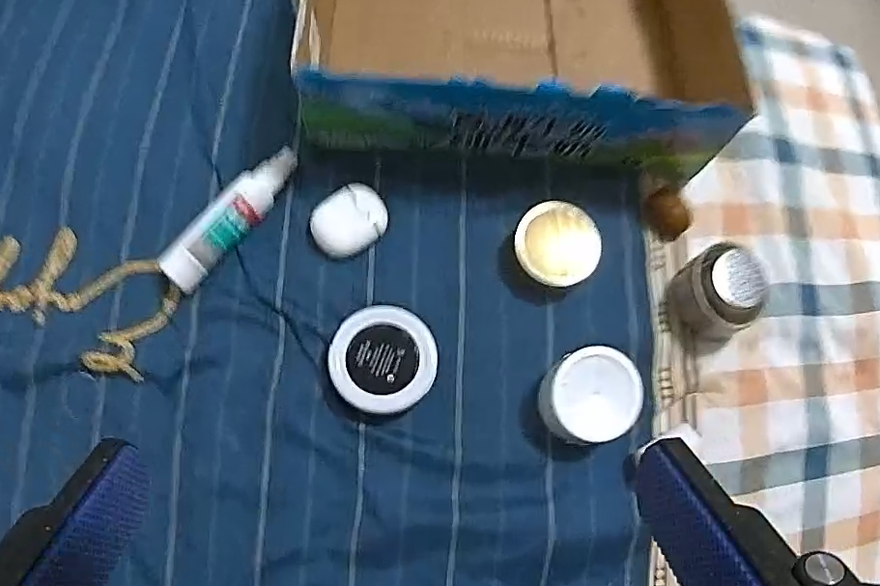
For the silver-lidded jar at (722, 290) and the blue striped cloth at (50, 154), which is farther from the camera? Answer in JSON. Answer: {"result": "blue striped cloth"}
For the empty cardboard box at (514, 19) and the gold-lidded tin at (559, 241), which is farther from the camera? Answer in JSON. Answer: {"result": "empty cardboard box"}
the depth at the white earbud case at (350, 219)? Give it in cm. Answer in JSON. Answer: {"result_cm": 42.5}
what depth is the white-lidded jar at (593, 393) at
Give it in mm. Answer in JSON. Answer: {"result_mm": 378}
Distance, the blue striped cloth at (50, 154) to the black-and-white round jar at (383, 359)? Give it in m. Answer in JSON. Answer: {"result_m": 0.334}
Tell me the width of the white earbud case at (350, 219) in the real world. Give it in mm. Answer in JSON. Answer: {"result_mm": 59}
